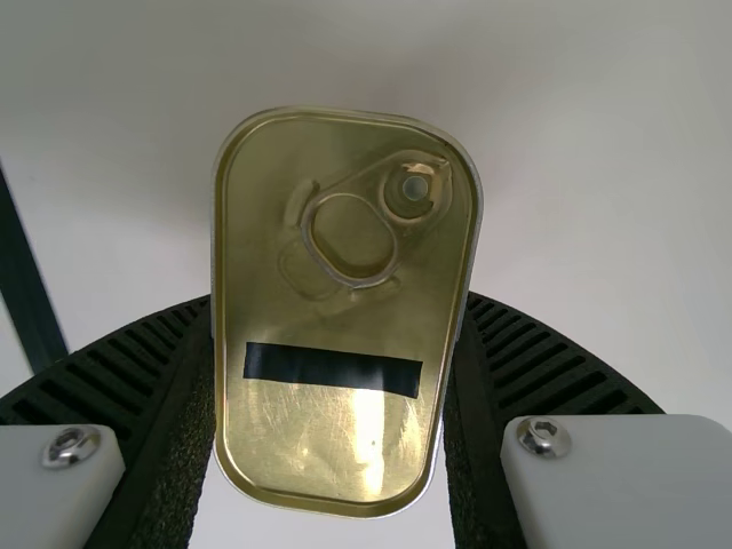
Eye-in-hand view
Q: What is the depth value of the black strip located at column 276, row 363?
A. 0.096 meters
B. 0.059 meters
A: A
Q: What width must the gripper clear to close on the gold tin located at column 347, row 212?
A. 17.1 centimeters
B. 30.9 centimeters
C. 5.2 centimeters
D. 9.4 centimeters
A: C
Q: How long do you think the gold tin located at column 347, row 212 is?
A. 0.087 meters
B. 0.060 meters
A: A
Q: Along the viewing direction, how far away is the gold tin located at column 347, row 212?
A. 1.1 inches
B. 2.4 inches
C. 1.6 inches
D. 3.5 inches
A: D
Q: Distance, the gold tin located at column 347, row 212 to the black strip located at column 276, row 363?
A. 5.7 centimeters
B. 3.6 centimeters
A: B
